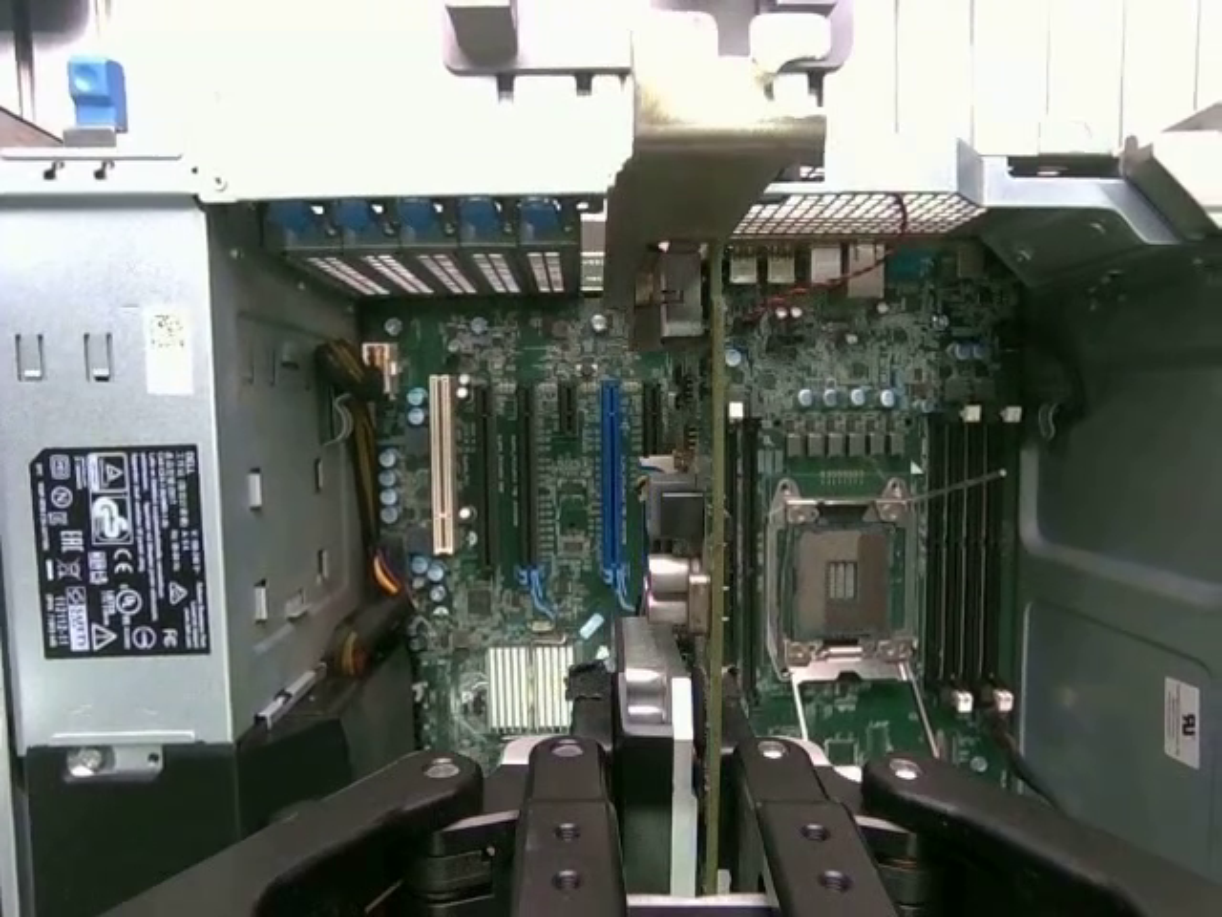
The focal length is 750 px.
1. Estimate the true distance between the CPU socket at x=837, y=553 and the motherboard at x=541, y=438. I need it in cm. Answer in JSON.
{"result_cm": 15.9}
2. the CPU socket how wide
I need it in cm. Answer in JSON.
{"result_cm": 7.6}
3. distance camera the motherboard at x=541, y=438
I need it in cm. Answer in JSON.
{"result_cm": 37.1}
